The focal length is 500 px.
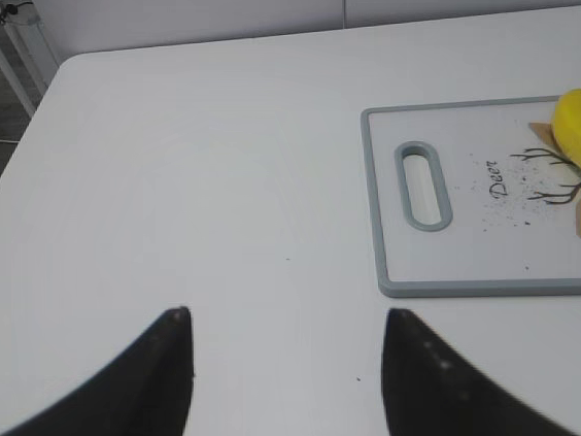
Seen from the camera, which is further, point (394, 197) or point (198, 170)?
point (198, 170)

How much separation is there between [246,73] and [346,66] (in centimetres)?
12.1

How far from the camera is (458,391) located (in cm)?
8.3

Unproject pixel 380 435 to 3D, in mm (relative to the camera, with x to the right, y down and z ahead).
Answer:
(58, 141, 334)

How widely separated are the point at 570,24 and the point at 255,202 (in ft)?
1.460

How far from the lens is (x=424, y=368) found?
0.091m

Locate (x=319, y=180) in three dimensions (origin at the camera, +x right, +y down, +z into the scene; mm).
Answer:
(28, -36, 486)

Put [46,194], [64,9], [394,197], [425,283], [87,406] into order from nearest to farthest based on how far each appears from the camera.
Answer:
[87,406] → [425,283] → [394,197] → [46,194] → [64,9]

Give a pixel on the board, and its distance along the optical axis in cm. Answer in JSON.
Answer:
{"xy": [481, 286], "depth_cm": 39.0}

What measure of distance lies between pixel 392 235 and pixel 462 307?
0.263 feet

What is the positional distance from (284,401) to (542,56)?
476mm

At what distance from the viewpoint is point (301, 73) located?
603 mm

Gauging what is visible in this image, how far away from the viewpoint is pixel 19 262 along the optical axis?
0.457 metres

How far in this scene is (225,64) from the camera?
0.633 meters

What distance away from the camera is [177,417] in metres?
0.106

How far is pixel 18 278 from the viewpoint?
445 mm

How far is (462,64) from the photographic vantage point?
22.89 inches

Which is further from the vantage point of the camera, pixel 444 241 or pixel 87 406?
pixel 444 241
